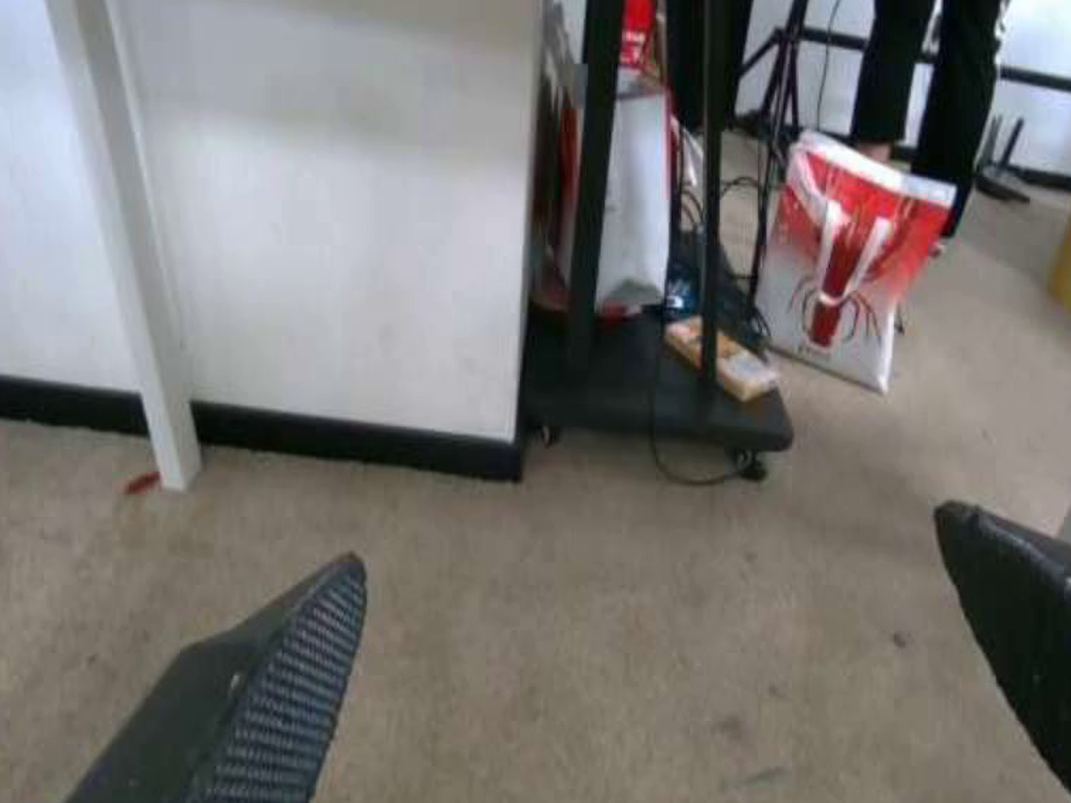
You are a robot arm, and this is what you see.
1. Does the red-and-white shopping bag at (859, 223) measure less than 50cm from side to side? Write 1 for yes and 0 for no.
1
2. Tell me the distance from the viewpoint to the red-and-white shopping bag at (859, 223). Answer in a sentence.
The distance between the lens and the red-and-white shopping bag at (859, 223) is 121cm.
